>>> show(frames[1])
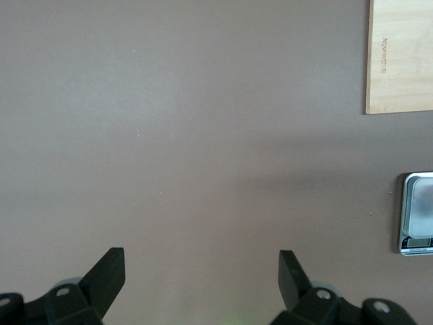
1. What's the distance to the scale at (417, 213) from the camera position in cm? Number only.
58.5
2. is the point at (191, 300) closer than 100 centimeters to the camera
Yes
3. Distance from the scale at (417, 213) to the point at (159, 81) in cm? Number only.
64.1
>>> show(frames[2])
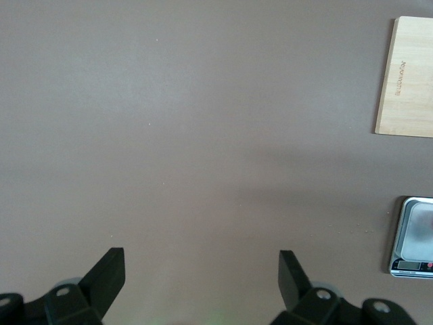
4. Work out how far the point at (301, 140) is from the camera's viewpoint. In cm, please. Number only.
59.1
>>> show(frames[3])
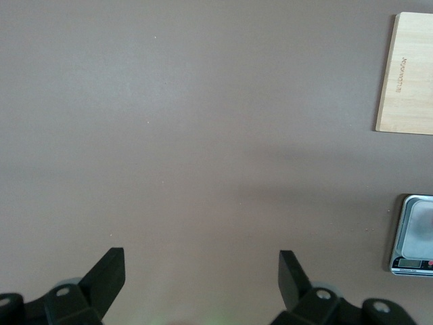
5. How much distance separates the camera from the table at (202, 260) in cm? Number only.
63.8
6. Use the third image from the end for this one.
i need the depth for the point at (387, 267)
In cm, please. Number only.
65.0
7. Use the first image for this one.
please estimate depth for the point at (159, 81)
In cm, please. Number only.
55.9
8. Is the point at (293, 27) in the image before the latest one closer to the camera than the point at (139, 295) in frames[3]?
Yes
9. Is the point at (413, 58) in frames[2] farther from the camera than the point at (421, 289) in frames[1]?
No
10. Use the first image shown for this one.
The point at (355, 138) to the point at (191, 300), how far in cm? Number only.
55.4
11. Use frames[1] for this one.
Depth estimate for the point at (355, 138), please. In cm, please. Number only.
59.0
